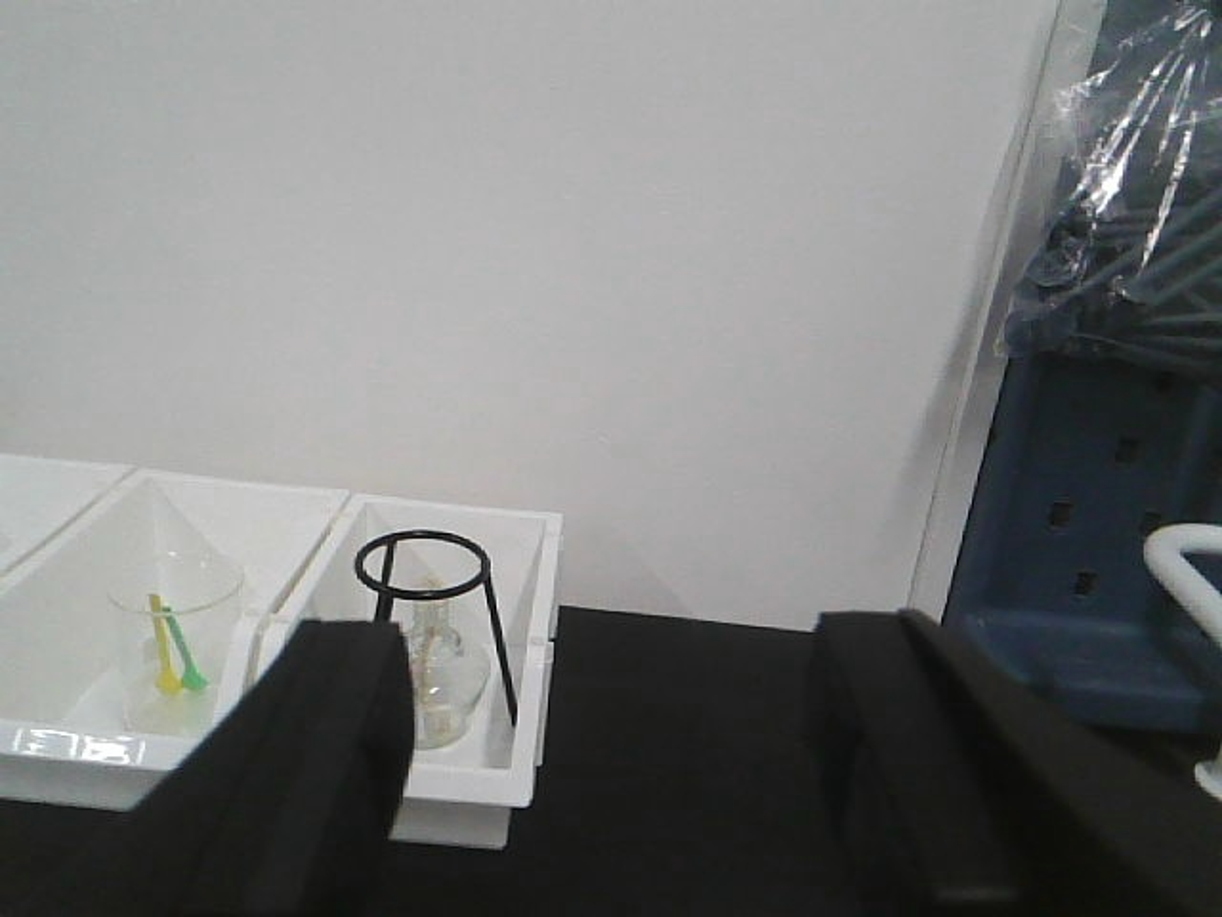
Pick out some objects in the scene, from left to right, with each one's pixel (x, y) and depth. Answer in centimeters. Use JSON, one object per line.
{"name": "white plastic bin", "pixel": [39, 497], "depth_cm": 70.0}
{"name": "white plastic bin", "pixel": [65, 738], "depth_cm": 49.8}
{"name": "black metal ring stand", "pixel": [388, 595], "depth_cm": 54.0}
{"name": "clear glass flask", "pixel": [449, 673], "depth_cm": 59.7}
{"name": "white plastic bin", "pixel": [466, 791], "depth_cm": 49.5}
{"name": "blue plastic crate", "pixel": [1053, 581], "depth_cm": 73.9}
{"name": "clear plastic bag", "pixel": [1129, 264], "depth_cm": 59.1}

